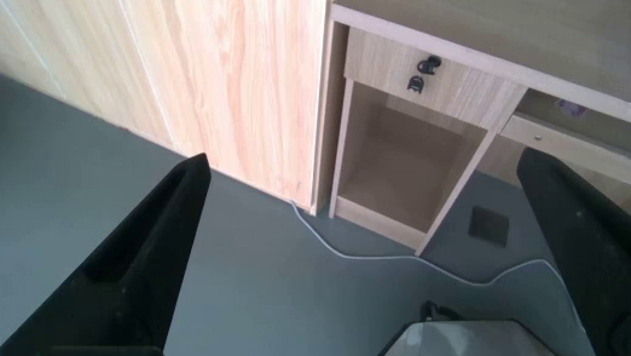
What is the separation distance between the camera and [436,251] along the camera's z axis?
1146mm

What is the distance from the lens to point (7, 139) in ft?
4.269

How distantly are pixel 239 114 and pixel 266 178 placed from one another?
0.227 metres

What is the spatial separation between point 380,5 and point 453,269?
2.590 feet

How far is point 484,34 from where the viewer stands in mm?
591

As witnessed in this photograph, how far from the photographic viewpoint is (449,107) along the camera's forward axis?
677mm

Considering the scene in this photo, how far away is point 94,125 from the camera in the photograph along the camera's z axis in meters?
1.354

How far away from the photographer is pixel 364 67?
690 mm

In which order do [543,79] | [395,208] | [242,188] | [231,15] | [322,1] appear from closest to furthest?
[543,79], [322,1], [231,15], [395,208], [242,188]

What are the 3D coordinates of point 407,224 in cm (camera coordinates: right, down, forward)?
(24.7, 12.7, 105.2)

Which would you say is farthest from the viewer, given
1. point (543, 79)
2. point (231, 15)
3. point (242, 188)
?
point (242, 188)

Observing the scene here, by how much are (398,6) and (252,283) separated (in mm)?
777

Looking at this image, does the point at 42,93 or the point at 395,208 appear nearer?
the point at 395,208

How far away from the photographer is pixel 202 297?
41.03 inches

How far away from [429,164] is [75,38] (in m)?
0.995

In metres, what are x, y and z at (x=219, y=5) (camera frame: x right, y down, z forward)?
(-0.170, -0.303, 0.702)

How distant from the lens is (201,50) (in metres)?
0.806

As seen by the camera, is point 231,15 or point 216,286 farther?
point 216,286

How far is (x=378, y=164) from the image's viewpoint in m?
1.158

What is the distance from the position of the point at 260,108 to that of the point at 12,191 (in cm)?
87.1

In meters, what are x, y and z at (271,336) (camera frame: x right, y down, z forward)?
(-0.112, 0.402, 0.997)

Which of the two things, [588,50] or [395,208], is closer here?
[588,50]

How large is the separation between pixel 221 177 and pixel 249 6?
2.211ft
